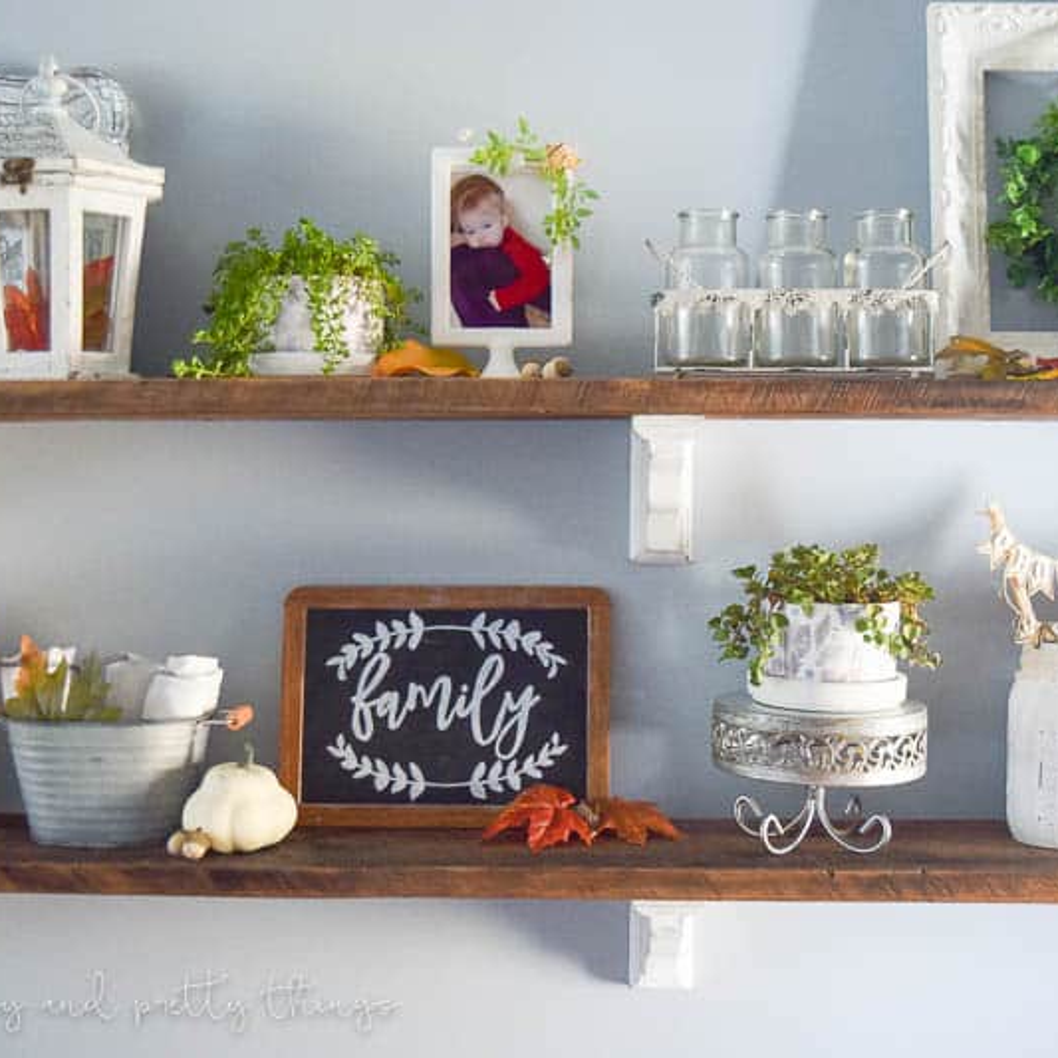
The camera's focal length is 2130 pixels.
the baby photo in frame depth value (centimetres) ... 183
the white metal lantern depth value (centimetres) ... 178
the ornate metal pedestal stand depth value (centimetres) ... 175
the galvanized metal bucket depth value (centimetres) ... 178
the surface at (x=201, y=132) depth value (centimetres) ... 192
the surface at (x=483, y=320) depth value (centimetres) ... 183
